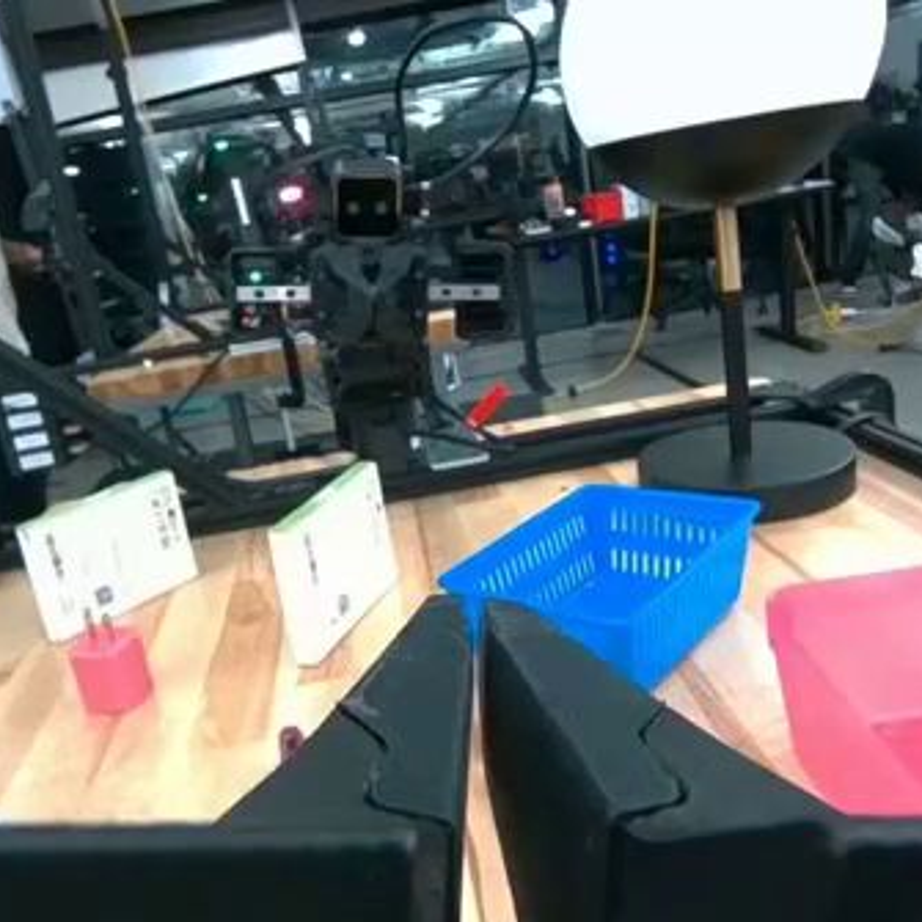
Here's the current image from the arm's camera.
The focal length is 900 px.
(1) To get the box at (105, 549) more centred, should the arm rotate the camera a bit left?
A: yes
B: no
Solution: A: yes
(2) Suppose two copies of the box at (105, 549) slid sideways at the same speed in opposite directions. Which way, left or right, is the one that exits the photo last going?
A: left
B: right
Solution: B: right
